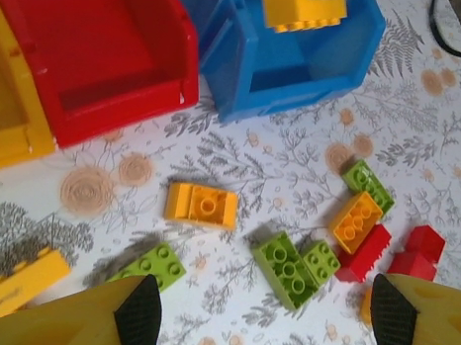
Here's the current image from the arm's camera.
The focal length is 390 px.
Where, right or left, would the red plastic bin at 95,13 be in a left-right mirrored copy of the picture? right
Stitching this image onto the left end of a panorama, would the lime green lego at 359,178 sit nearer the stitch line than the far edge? yes
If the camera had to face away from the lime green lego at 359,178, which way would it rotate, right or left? left
